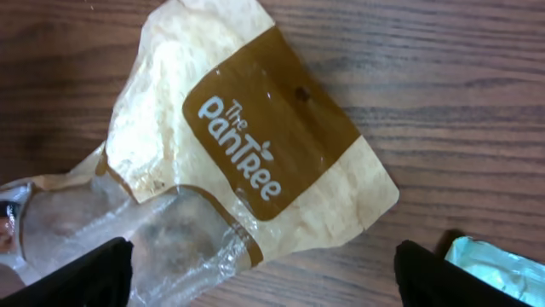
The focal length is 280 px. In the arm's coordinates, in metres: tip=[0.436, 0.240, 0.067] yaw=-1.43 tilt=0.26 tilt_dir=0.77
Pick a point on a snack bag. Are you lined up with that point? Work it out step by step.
Snack bag: pixel (233, 176)
Where the gripper would land: (283, 205)
Offset right in the image ~ -0.023 m
Offset up in the image ~ 0.015 m
Image right, in the arm's axes = (cos(yaw), sin(yaw)) = (cos(-1.43), sin(-1.43)) = (0.140, -0.990)
Image up, in the arm's axes = (-sin(yaw), cos(yaw)) = (0.990, 0.140)
Move = offset right * image right + offset up * image up = -0.023 * (0.140, -0.990) + 0.015 * (0.990, 0.140) = (0.012, 0.025) m
Goal = tip + move = (0.436, 0.240) + (0.012, 0.025) = (0.448, 0.265) m
Length of the move = sqrt(0.012**2 + 0.025**2) = 0.028 m
Lined up (within 0.02 m)? 0.028 >= 0.02, so no
